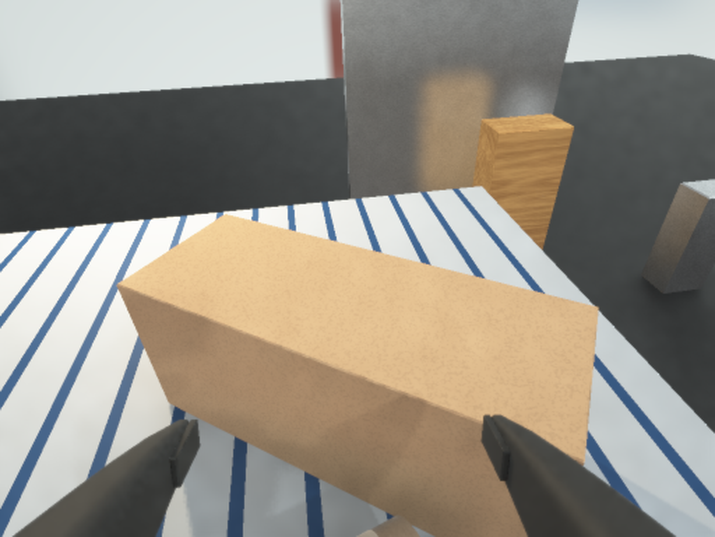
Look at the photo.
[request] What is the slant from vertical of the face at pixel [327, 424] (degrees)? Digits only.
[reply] 0
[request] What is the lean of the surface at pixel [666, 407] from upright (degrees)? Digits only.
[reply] 90
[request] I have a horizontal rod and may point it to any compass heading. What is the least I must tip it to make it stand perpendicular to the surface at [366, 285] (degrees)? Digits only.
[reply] 90
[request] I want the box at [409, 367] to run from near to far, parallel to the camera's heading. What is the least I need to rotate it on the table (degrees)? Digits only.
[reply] 62
